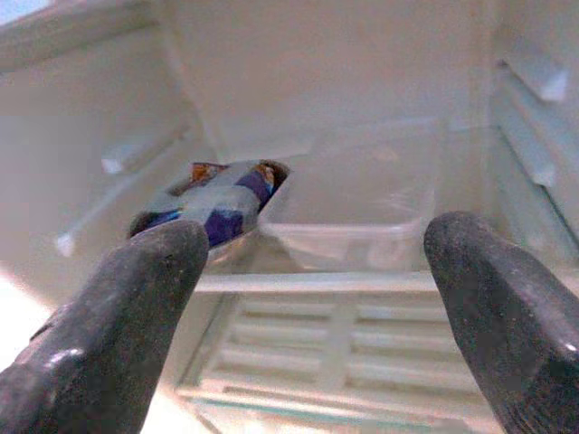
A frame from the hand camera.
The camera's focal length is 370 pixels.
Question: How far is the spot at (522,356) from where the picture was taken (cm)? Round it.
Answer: About 6 centimeters from the camera.

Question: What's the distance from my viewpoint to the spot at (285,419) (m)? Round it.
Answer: The camera is 0.36 meters from the spot at (285,419).

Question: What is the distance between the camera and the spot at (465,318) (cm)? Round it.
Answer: The camera is 8 centimeters from the spot at (465,318).

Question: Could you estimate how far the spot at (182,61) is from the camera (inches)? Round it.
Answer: 17 inches.

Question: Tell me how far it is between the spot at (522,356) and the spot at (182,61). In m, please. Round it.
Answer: Straight line: 0.45 meters.

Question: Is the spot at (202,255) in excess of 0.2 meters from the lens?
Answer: No

